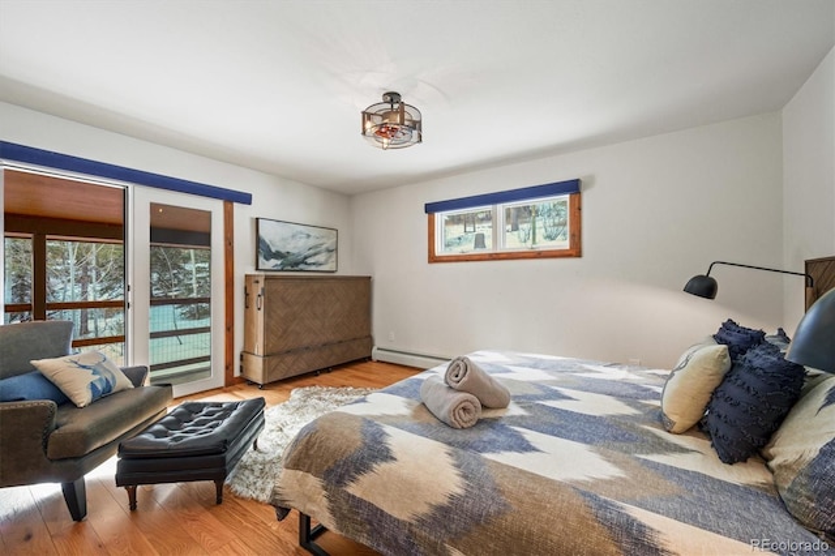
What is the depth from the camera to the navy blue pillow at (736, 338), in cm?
140.9
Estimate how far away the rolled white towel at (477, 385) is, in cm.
148.1
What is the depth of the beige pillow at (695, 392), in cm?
126.3
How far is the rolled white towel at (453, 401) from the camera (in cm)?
136.7
